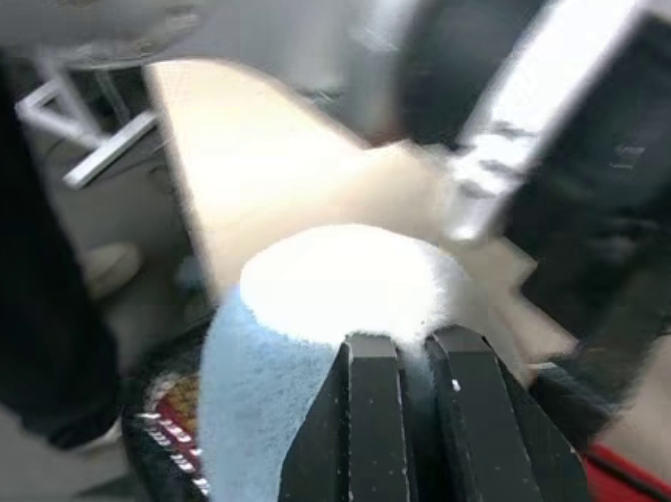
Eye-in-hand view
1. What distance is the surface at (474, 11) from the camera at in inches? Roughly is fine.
Roughly 4 inches
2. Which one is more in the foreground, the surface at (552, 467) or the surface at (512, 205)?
The surface at (552, 467)
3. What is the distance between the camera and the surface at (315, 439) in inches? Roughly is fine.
Roughly 3 inches
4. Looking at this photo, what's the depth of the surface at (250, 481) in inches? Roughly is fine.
Roughly 4 inches
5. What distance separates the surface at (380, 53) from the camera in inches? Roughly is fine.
Roughly 5 inches
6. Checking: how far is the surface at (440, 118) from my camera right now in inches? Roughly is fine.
Roughly 5 inches
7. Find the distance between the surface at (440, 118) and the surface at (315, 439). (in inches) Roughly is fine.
Roughly 3 inches
